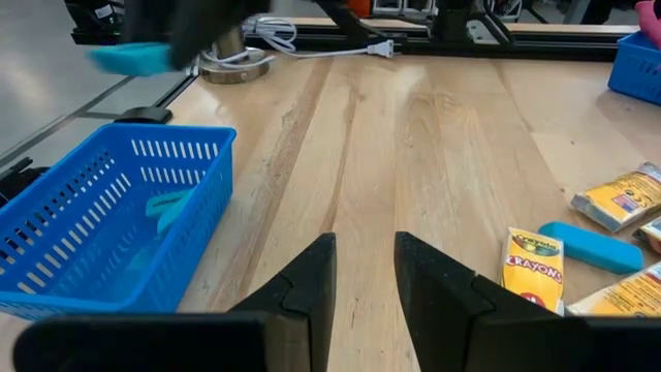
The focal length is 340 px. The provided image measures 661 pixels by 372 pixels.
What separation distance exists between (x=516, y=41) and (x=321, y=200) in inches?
18.10

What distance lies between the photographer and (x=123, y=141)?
280mm

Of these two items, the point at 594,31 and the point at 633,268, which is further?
the point at 594,31

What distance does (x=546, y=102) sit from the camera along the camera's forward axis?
0.418 meters

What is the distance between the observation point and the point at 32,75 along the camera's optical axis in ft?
8.462

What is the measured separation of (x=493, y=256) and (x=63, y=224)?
307mm

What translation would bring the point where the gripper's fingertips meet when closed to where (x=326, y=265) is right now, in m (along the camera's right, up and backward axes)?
(-0.012, 0.000, 0.030)

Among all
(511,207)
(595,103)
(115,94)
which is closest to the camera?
(511,207)

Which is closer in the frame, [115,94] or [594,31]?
[594,31]

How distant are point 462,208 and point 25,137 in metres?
2.503

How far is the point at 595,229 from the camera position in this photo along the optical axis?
0.259m

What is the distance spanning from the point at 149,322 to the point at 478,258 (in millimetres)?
245

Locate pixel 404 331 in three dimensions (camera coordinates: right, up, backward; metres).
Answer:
(0.044, -0.087, -0.202)

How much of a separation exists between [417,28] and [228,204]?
460mm

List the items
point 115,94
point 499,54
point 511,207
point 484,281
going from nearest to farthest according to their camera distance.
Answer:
point 484,281 → point 511,207 → point 499,54 → point 115,94

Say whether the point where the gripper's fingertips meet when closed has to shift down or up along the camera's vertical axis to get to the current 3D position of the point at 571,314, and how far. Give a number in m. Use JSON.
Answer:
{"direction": "down", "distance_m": 0.058}

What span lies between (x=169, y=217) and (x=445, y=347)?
0.797ft

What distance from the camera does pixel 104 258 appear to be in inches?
9.61

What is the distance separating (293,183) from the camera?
0.309 metres

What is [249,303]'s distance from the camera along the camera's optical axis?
0.061 metres

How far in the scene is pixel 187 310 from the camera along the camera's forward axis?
0.702 ft

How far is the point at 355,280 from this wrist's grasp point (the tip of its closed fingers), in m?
0.129

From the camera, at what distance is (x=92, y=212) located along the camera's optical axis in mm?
256

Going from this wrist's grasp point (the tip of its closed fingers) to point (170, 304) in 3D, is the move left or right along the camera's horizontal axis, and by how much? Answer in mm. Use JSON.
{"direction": "left", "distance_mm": 106}

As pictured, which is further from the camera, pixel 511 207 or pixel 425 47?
pixel 425 47

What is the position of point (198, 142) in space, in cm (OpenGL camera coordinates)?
(-10.9, 3.7, -27.3)

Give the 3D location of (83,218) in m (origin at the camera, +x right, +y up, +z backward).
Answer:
(-0.187, -0.024, -0.248)
